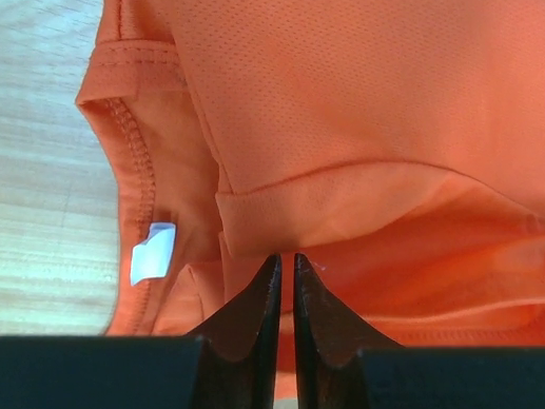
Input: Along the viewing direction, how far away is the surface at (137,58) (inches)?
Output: 4.8 inches
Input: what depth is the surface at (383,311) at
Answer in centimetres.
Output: 18.0 centimetres
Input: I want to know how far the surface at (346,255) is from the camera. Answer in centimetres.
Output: 17.0 centimetres
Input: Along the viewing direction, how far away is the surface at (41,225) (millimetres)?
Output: 155 millimetres
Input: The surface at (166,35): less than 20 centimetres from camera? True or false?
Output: true
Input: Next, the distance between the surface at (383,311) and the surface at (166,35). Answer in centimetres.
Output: 13.9 centimetres
